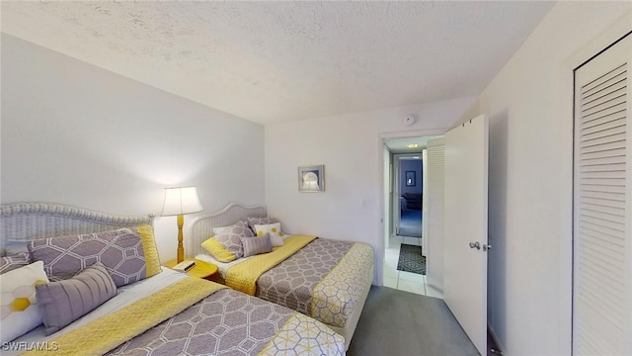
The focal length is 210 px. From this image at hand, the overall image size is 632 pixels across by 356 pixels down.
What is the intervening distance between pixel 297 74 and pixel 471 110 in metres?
1.98

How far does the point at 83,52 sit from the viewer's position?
149cm

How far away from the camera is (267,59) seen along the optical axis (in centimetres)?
156

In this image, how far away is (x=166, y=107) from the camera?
6.98 feet

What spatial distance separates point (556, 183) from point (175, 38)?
2.36 meters

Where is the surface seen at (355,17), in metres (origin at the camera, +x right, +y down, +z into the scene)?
(0.22, -0.89, 1.15)

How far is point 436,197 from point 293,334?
8.46 ft

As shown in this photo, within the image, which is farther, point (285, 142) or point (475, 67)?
point (285, 142)

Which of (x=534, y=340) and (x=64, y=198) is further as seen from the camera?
(x=64, y=198)

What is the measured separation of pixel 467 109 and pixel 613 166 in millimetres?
1786

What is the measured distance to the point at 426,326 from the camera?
2004 millimetres

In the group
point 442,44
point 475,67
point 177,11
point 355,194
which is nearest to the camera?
point 177,11

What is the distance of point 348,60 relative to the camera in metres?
1.58

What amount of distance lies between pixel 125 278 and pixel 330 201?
2.25m

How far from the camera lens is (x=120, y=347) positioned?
3.18 feet

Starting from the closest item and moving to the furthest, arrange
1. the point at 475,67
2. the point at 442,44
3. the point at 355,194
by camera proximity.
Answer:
1. the point at 442,44
2. the point at 475,67
3. the point at 355,194

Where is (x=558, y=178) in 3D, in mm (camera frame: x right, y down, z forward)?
(1252, 3, 1068)

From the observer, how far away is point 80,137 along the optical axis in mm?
1578

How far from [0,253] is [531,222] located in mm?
3255

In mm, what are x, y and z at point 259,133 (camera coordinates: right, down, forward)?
(-926, -732, 3371)

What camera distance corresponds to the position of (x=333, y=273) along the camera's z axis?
1.91 m

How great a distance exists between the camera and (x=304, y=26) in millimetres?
1212
